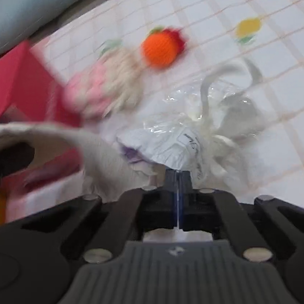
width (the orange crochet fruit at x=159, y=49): 5.7 centimeters
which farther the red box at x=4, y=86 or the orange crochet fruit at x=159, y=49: the orange crochet fruit
